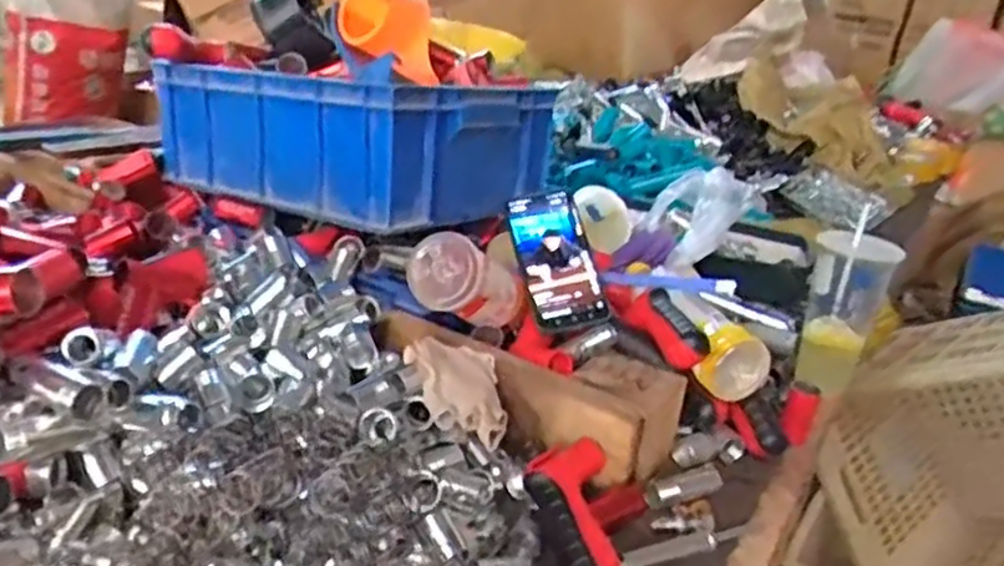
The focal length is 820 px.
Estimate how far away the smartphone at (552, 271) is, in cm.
81.7
